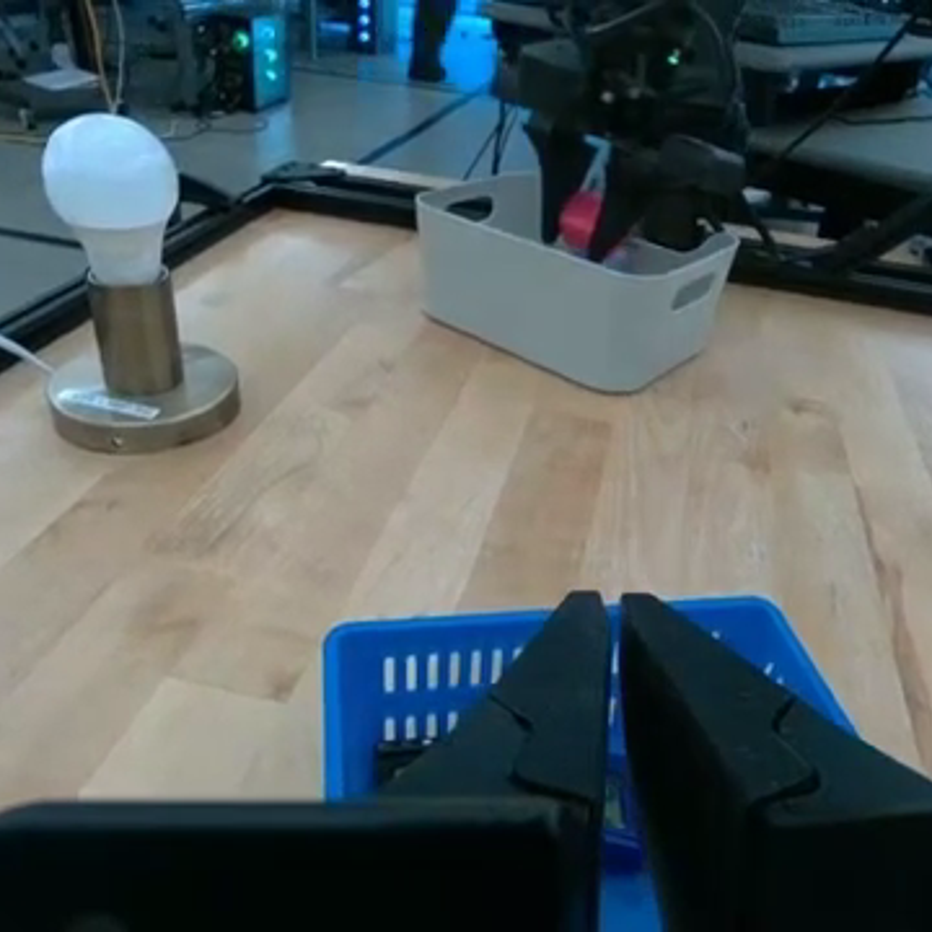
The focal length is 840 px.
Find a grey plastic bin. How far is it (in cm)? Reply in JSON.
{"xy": [607, 324], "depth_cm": 51.0}
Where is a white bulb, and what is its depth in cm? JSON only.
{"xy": [104, 166], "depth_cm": 38.2}
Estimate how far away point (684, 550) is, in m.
0.411
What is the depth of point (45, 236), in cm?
299.6
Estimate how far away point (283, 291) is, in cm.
62.3
